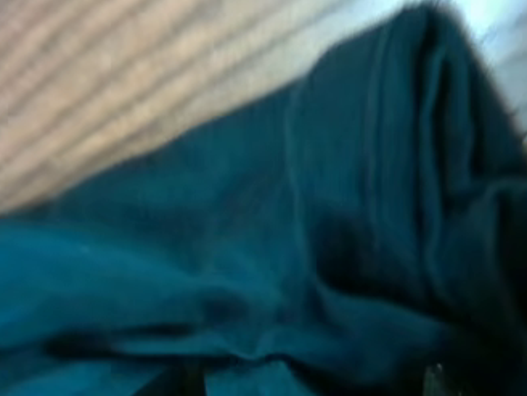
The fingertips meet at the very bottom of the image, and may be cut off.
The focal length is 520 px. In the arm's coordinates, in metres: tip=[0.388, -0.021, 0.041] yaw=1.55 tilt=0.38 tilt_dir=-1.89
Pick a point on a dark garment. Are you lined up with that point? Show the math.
Dark garment: at (336, 245)
Spot straight below the gripper: (369, 292)
Offset right in the picture: about -0.009 m
Offset up in the picture: about 0.010 m
Picture right, in the arm's axes = (cos(yaw), sin(yaw)) = (cos(1.55), sin(1.55)) = (0.021, 1.000)
Picture up, in the arm's axes = (-sin(yaw), cos(yaw)) = (-1.000, 0.021)
Move = offset right * picture right + offset up * picture up = -0.009 * (0.021, 1.000) + 0.010 * (-1.000, 0.021) = (-0.010, -0.009) m
Target = tip + move = (0.388, -0.021) + (-0.010, -0.009) = (0.378, -0.030) m
Length of the move = sqrt((-0.010)^2 + (-0.009)^2) = 0.013 m
Lined up (within 0.02 m)? 0.013 < 0.02, so yes
